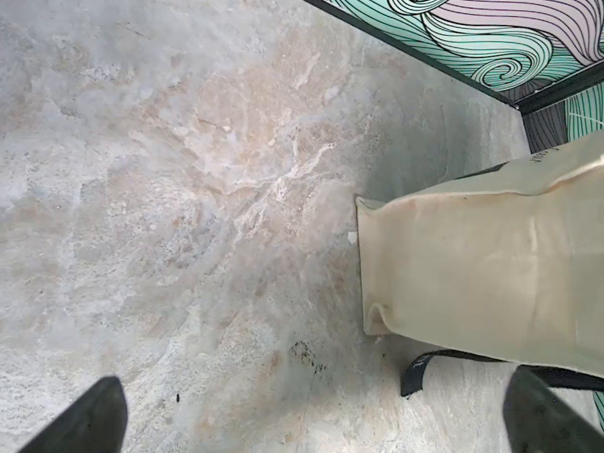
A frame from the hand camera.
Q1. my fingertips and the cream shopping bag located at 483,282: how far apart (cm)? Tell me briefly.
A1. Estimated at 27.9 cm.

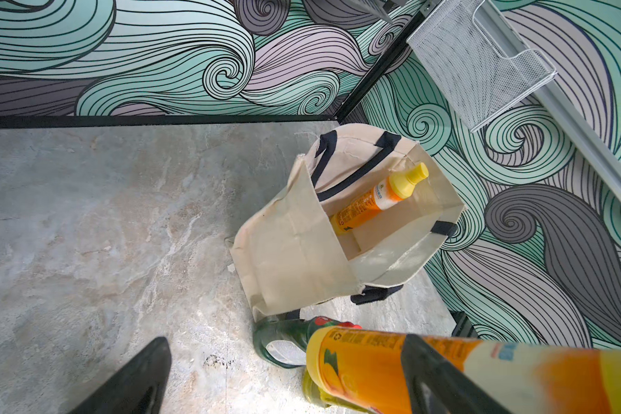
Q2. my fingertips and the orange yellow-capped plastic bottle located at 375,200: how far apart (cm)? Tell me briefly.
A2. Estimated at 43.7 cm.

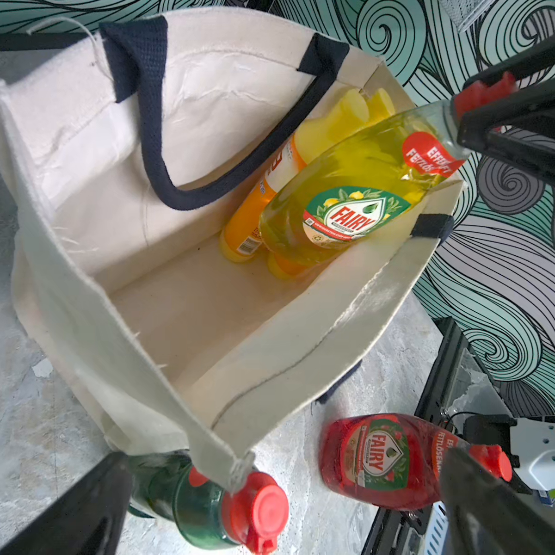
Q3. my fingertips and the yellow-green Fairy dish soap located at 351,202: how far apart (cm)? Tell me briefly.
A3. Estimated at 17.9 cm.

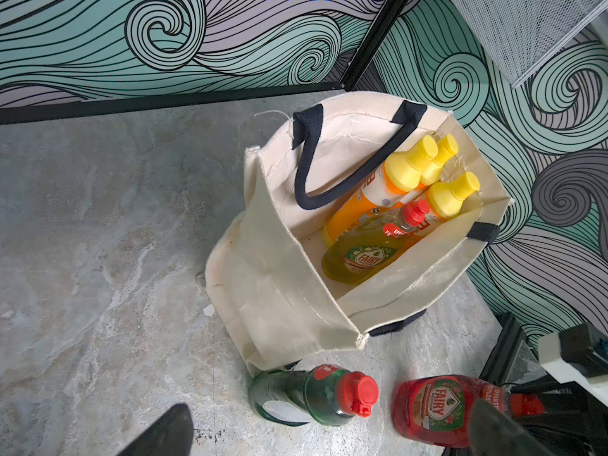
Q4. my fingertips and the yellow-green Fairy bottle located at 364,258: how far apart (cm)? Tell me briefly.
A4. Estimated at 34.9 cm.

